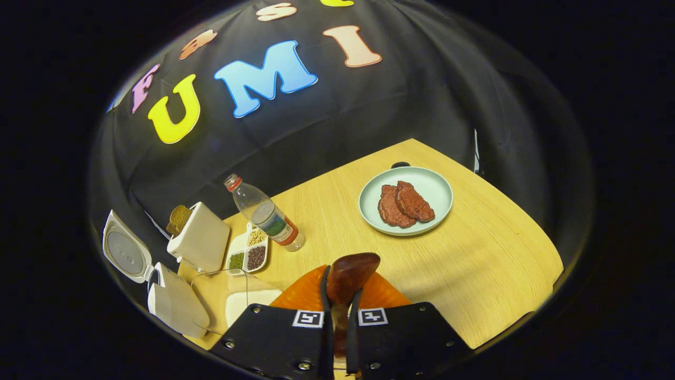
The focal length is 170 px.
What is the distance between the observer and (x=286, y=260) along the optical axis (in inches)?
13.10

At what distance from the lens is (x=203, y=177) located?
0.566 meters

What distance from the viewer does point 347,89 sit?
1.705 feet

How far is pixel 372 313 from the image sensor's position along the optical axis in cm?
6.3

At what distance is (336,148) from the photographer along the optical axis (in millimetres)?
631

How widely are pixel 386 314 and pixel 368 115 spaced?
661 millimetres

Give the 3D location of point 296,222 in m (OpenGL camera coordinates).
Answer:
(-0.111, -0.088, -0.423)

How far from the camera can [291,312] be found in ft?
0.208

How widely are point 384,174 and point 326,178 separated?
211 mm

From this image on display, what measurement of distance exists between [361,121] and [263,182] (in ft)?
1.554

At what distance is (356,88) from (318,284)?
66.6cm

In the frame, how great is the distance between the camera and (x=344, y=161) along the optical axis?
66.5cm

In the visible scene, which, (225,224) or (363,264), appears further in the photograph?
(225,224)

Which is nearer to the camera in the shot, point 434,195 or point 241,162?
point 434,195

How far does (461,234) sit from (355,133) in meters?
0.531

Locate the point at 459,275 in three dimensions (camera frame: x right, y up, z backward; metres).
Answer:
(0.178, -0.140, -0.176)

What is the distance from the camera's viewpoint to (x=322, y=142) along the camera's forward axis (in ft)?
2.008

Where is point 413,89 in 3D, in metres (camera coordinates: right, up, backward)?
(0.305, 0.480, -0.530)

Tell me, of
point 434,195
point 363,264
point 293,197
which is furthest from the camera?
point 293,197

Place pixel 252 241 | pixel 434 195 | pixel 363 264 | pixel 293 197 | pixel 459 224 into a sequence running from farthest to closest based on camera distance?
1. pixel 293 197
2. pixel 252 241
3. pixel 434 195
4. pixel 459 224
5. pixel 363 264

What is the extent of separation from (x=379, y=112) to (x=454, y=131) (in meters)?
0.384

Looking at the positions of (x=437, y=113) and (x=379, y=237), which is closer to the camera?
(x=379, y=237)

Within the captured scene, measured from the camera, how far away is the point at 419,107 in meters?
0.571
